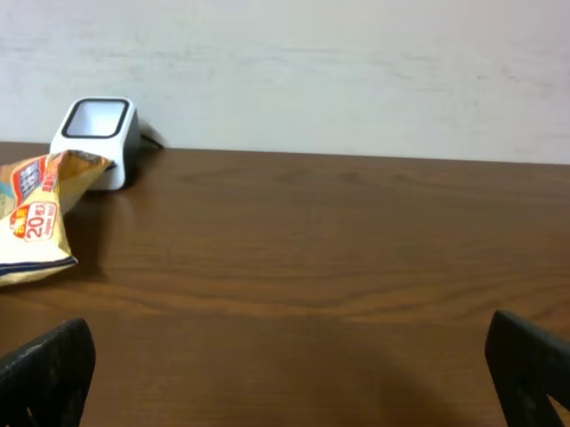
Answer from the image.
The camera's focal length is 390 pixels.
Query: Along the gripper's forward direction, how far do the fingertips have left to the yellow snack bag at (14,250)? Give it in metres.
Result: around 0.188 metres
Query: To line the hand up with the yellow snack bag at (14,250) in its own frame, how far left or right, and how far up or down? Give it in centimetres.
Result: left 21.4 centimetres / down 8.2 centimetres
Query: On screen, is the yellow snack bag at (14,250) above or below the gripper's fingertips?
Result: above
